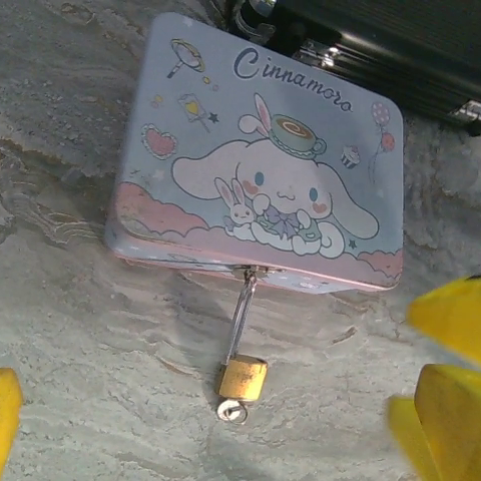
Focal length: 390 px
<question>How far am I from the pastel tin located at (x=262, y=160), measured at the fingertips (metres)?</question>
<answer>0.149m</answer>
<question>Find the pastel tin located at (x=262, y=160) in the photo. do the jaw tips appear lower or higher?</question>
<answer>lower</answer>
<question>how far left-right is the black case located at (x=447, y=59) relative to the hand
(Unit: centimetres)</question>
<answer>18.5cm right</answer>
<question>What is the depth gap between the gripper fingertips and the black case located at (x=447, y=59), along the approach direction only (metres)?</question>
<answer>0.276m</answer>
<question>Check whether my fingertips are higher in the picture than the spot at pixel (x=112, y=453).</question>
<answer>yes</answer>
